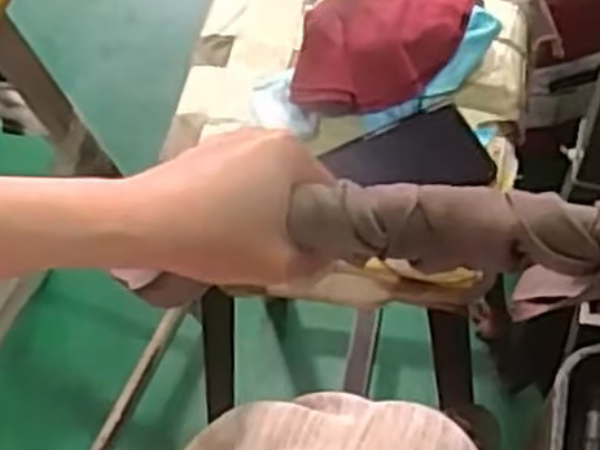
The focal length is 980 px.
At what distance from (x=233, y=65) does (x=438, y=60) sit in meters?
0.158

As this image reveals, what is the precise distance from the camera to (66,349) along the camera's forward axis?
1416 mm

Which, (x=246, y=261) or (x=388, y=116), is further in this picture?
(x=388, y=116)

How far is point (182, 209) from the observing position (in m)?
0.406

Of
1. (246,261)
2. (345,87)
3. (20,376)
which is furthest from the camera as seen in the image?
(20,376)

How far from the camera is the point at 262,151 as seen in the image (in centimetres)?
43.0

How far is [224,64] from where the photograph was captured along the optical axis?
76.3 centimetres

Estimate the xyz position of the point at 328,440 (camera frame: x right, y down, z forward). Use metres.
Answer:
(0.011, 0.080, 0.360)

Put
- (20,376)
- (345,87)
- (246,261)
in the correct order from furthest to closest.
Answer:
(20,376)
(345,87)
(246,261)

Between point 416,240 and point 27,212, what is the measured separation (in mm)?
157

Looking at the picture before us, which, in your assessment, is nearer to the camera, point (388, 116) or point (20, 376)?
point (388, 116)

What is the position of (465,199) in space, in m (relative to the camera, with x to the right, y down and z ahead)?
(0.070, -0.011, 0.410)

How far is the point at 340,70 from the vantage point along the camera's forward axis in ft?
2.253

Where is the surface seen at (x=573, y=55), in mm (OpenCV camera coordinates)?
(363, -225, 1289)

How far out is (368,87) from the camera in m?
0.692

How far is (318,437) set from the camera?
0.363m

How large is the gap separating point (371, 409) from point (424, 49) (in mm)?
392

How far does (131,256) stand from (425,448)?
5.63 inches

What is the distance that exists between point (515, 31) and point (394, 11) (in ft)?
0.341

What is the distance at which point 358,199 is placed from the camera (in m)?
0.424

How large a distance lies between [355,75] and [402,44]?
40mm

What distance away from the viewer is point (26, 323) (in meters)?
1.426
